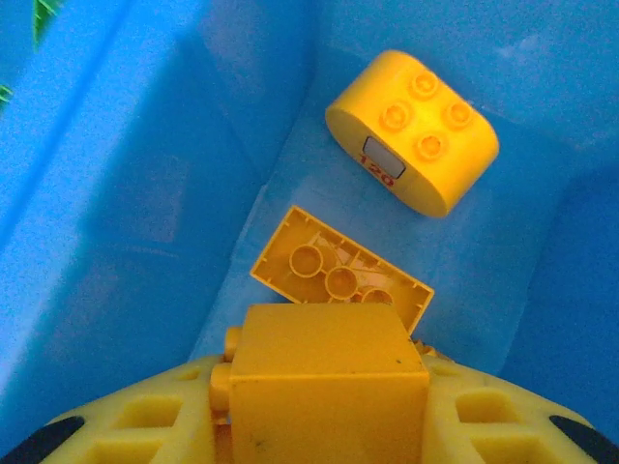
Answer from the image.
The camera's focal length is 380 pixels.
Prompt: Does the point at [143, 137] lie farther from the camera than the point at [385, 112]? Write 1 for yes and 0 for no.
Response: 0

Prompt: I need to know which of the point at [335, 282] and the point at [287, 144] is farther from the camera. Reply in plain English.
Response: When the point at [335, 282] and the point at [287, 144] are compared by camera distance, the farther is the point at [287, 144].

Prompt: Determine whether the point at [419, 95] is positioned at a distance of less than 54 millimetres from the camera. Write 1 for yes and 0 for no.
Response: 0

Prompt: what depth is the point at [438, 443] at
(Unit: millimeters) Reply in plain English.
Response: The distance between the lens and the point at [438, 443] is 67 millimetres.

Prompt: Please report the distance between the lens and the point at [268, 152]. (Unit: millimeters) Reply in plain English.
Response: The picture puts the point at [268, 152] at a depth of 151 millimetres.

